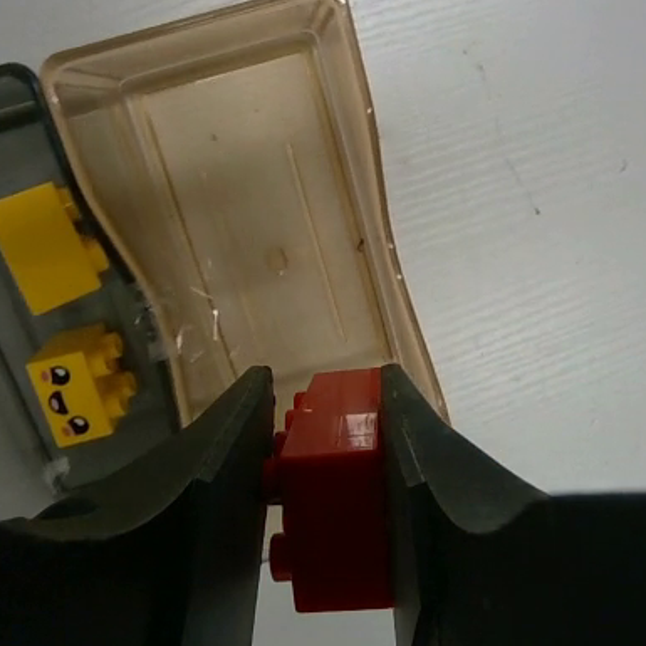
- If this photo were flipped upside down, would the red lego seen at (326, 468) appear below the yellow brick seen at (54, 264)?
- No.
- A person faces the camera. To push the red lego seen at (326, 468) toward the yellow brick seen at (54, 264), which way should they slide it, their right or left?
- Right.
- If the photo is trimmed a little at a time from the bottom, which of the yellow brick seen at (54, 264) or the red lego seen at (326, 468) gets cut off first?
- The red lego.
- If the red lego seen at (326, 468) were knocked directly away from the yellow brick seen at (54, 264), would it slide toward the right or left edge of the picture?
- Right.
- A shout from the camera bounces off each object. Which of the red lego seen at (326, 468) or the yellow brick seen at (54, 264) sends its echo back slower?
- The yellow brick.
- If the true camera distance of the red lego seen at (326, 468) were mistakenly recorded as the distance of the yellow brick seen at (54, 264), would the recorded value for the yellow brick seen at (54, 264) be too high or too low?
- Too low.
